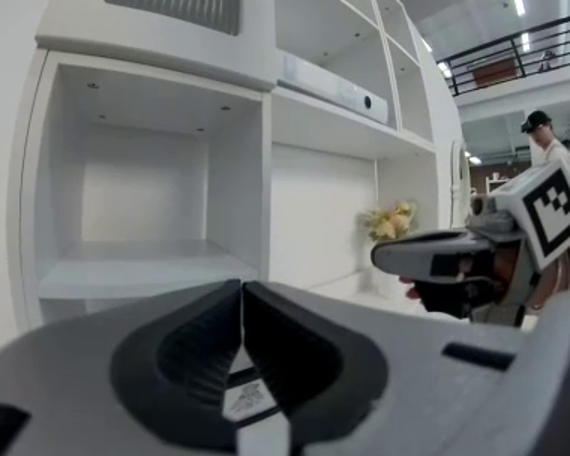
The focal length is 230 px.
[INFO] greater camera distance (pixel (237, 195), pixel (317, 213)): pixel (317, 213)
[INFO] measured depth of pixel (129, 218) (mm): 394
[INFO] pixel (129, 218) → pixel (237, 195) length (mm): 244
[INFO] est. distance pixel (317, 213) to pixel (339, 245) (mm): 154
